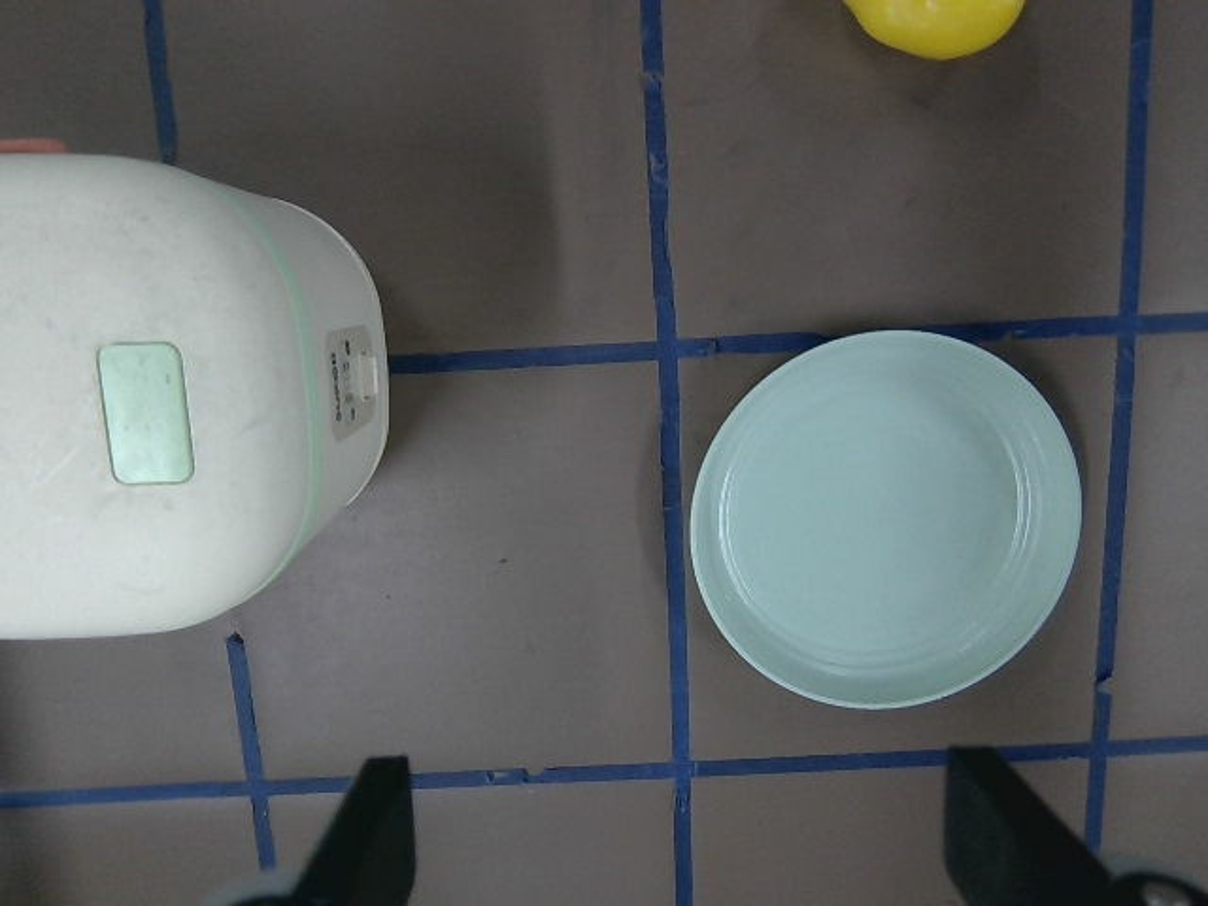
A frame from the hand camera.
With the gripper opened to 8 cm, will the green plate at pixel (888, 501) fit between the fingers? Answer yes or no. no
